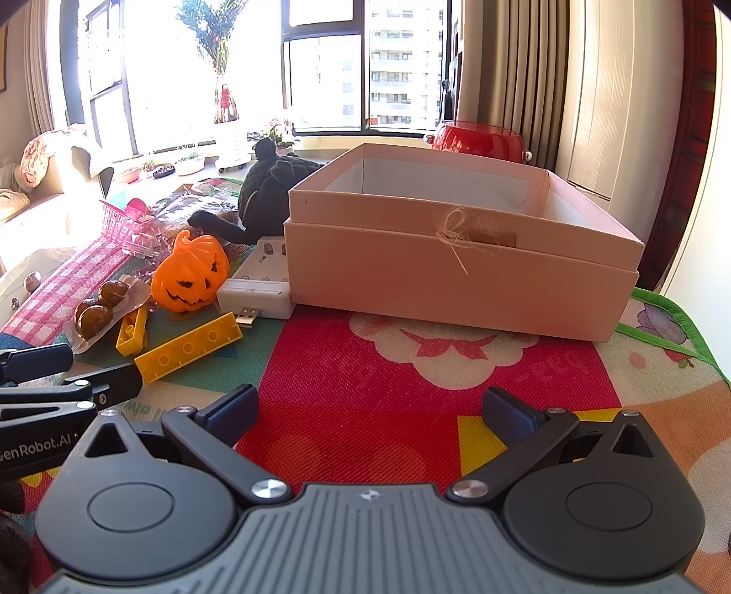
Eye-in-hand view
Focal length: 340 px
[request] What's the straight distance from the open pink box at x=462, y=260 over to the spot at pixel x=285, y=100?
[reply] 9.6 feet
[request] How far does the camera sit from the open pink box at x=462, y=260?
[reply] 0.5 feet
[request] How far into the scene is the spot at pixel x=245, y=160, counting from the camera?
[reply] 8.0 feet
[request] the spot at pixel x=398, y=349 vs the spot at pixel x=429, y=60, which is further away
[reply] the spot at pixel x=429, y=60
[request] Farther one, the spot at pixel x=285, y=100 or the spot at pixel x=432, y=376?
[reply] the spot at pixel x=285, y=100
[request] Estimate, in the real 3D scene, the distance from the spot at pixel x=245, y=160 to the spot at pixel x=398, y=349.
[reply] 9.1 feet
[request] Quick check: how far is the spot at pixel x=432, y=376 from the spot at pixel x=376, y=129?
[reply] 9.1 feet
